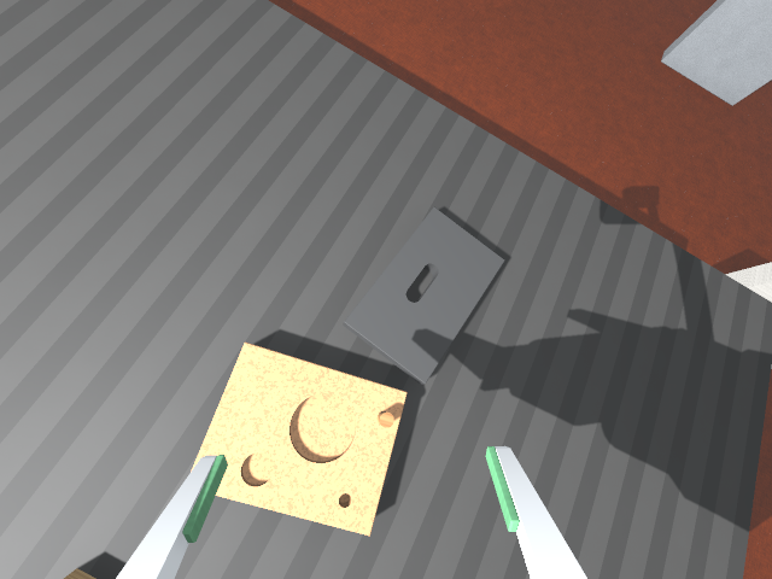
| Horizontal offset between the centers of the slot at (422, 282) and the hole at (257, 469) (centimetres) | 14.9 |
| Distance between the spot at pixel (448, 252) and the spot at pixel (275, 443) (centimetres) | 16.4 |
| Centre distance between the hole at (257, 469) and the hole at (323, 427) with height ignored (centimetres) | 4.0 |
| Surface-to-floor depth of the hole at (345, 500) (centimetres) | 0.8 |
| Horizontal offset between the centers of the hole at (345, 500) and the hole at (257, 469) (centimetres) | 5.1 |
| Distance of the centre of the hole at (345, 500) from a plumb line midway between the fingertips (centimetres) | 4.2 |
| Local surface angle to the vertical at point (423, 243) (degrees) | 90 |
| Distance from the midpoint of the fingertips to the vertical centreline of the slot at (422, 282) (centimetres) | 10.4 |
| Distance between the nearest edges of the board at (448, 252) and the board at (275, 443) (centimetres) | 1.2 |
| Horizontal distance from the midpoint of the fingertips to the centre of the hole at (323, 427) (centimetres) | 1.0 |
